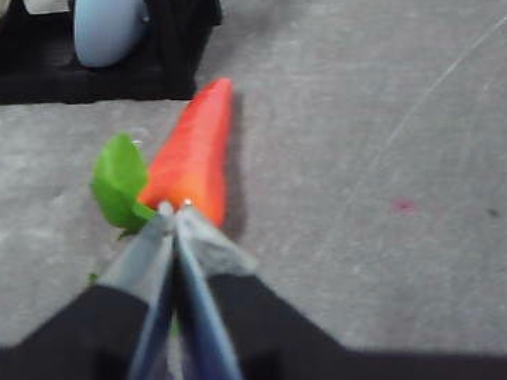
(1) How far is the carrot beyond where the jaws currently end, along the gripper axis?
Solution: 15.0 centimetres
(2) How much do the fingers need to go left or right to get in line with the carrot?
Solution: 0.5 centimetres right
